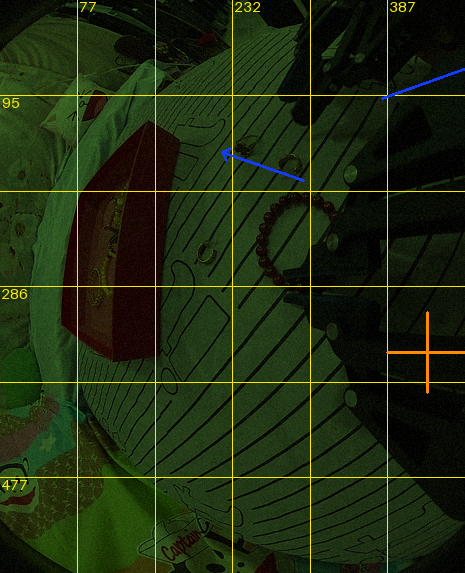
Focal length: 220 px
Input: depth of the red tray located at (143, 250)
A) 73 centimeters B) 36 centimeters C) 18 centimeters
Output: C) 18 centimeters
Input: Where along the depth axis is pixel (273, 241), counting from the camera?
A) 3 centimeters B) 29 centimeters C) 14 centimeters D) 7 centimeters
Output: C) 14 centimeters
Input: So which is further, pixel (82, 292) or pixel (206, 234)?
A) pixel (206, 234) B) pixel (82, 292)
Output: B) pixel (82, 292)
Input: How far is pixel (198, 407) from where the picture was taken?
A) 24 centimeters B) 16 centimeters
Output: B) 16 centimeters
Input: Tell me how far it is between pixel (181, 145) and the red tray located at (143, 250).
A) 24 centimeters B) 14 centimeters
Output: B) 14 centimeters
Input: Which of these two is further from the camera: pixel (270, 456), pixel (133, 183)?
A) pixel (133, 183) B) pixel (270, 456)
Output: A) pixel (133, 183)
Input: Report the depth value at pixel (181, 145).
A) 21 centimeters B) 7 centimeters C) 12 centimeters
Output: A) 21 centimeters
